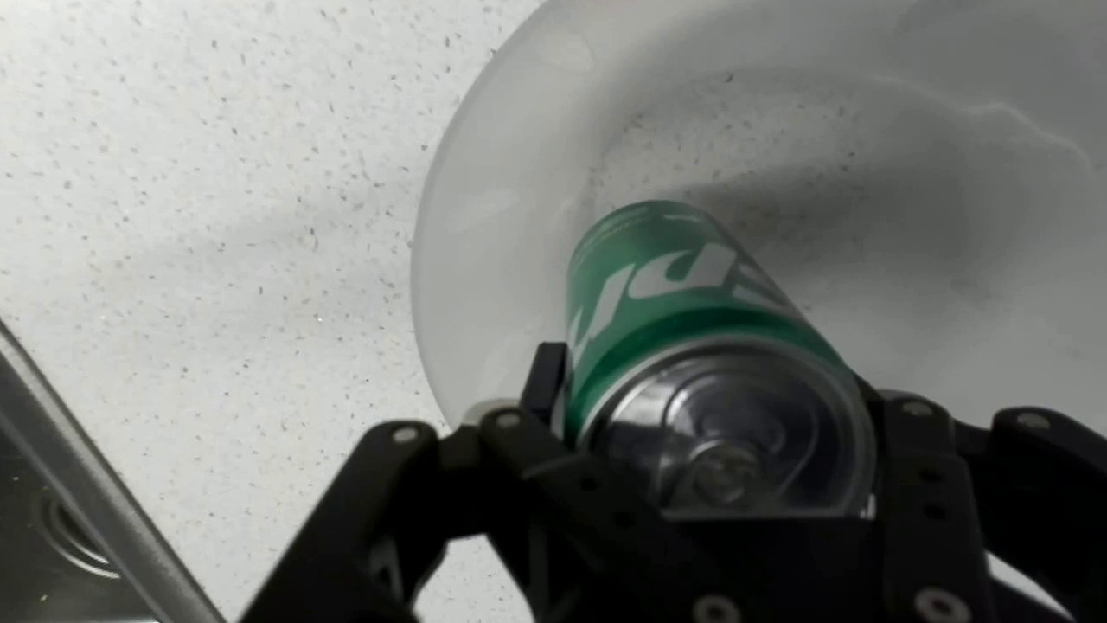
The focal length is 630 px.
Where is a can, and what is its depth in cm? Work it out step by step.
Pixel: (716, 405)
Edges: (571, 352), (845, 364)
Size in pixels = sqrt((845 - 571)^2 + (364 - 352)^2) = 274 px
Actual size: about 5.4 cm
Distance from the camera = focal length * actual size / size in pixels = 630 * 5.4 / 274 = 12.4 cm
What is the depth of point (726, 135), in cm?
23.4
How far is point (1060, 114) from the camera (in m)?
0.225
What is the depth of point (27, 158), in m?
0.263
